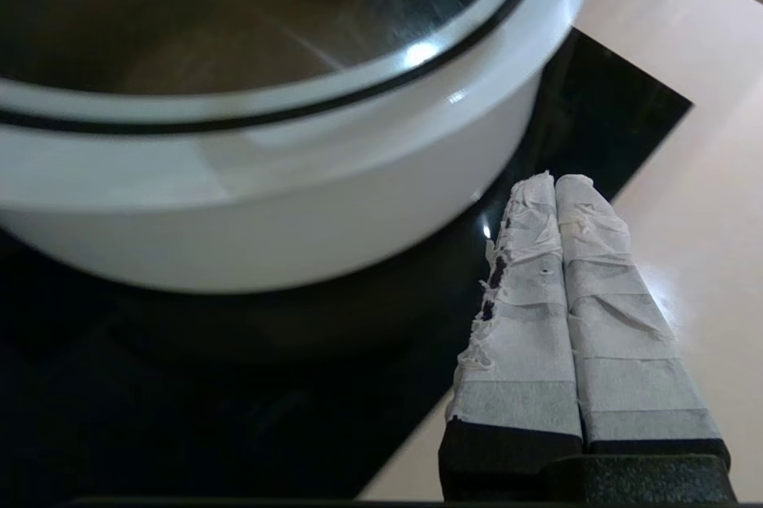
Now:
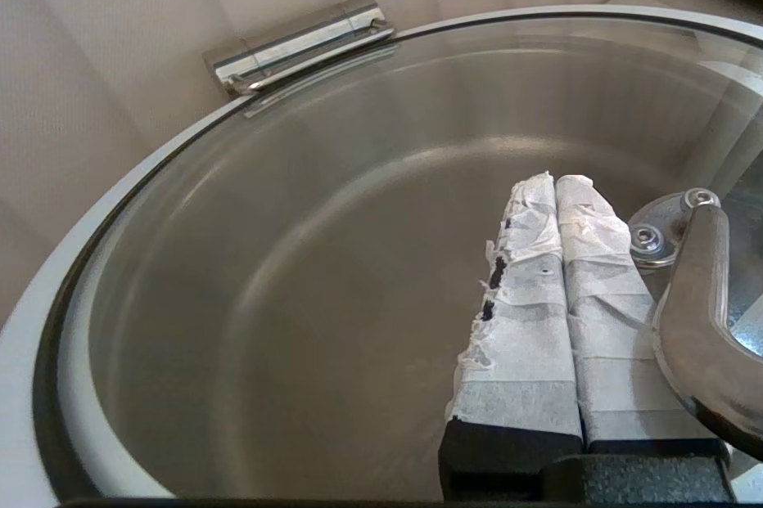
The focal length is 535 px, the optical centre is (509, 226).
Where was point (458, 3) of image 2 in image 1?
out of view
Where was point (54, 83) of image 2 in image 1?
out of view
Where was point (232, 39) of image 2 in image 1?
out of view
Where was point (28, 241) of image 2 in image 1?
out of view
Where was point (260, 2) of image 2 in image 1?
out of view
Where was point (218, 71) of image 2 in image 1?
out of view
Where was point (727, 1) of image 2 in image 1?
out of view
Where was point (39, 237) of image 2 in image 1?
out of view
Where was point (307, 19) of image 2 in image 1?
out of view
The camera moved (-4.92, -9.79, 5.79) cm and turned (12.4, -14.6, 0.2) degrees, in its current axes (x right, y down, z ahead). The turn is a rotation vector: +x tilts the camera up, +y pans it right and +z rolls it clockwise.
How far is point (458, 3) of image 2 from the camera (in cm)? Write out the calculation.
In image 1: out of view, so can't triangulate
Depth ≈ 41.8 cm
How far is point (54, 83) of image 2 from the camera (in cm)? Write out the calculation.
In image 1: out of view, so can't triangulate
Depth ≈ 28.6 cm
